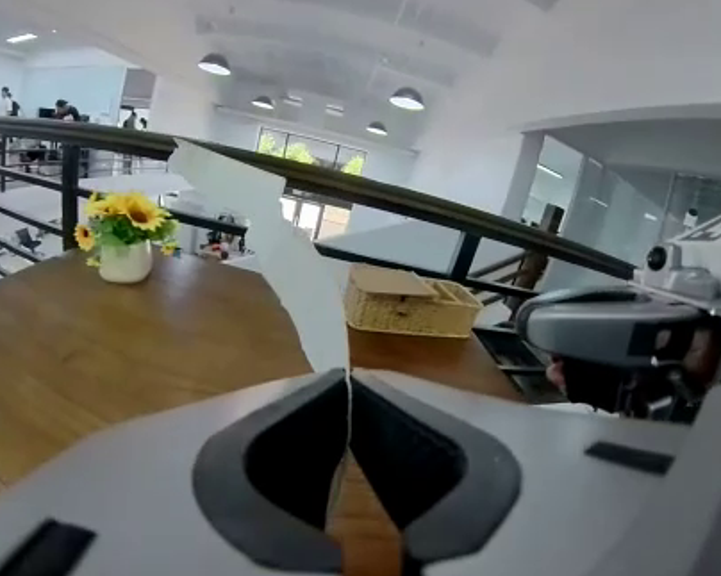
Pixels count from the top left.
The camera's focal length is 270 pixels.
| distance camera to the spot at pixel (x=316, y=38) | 3.59 metres |
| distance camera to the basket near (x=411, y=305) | 0.55 metres |
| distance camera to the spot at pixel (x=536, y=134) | 2.86 metres |
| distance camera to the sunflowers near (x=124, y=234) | 0.38 metres |
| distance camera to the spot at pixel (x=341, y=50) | 3.90 metres |
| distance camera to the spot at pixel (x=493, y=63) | 3.04 metres |
